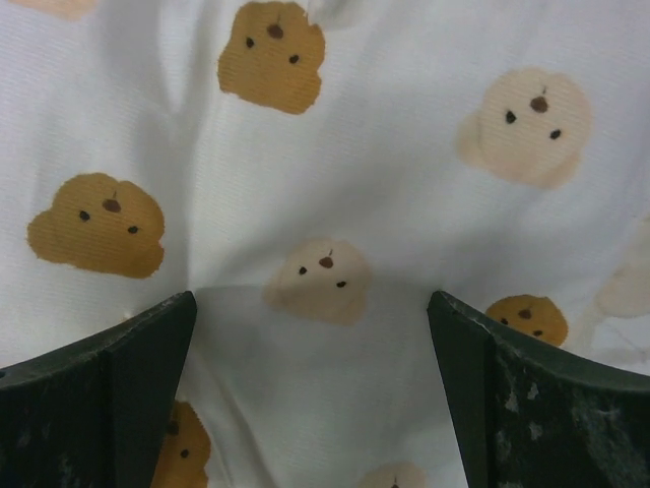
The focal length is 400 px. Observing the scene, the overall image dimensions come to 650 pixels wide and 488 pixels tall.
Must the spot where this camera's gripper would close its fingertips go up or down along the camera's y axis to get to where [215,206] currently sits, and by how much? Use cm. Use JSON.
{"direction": "up", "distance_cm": 3.3}

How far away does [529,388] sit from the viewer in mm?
72

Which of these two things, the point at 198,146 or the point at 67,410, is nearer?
the point at 67,410

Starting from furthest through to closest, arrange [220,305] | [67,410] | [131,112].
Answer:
[220,305]
[131,112]
[67,410]

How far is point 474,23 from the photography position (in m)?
0.12

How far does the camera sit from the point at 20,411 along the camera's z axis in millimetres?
63

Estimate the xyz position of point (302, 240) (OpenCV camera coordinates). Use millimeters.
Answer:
(-9, -2, 138)

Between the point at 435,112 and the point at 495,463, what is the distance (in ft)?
0.32

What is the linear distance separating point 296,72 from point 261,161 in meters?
0.03

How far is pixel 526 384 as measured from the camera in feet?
0.24

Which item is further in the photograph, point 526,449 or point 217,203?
point 217,203

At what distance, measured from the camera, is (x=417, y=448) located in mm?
165

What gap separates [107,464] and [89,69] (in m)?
0.11

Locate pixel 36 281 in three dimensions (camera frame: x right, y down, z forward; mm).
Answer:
(-98, 11, 132)

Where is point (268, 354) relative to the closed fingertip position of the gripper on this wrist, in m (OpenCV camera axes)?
(-0.017, 0.022, 0.003)

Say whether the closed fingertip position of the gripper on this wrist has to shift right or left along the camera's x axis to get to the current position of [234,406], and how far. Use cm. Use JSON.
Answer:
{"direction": "left", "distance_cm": 3.1}

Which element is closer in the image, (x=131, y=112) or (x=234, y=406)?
(x=131, y=112)

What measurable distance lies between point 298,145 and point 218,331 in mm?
76

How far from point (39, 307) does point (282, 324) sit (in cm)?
8.3

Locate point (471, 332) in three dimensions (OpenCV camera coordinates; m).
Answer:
(0.037, 0.022, 0.101)

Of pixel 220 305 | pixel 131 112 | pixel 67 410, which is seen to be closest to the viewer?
pixel 67 410

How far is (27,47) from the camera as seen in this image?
0.11 meters

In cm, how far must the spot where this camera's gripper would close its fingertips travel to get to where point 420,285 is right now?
4.1

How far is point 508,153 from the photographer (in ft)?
0.43

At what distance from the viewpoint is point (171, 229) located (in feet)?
0.44

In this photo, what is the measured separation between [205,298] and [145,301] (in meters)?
0.02

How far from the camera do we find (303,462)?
15.7 centimetres
